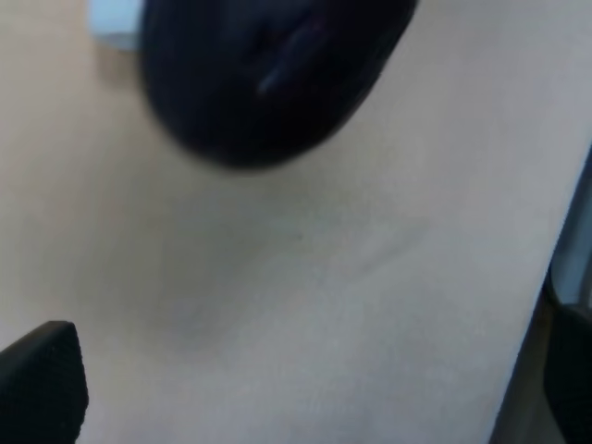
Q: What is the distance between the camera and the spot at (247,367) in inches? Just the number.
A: 13.6
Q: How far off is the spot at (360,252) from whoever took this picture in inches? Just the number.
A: 12.7
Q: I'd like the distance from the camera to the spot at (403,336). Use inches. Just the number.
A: 12.7
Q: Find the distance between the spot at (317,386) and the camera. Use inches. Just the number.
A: 13.2
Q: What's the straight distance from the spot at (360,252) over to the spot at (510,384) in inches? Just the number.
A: 4.4
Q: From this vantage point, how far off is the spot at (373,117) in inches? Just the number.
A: 12.4
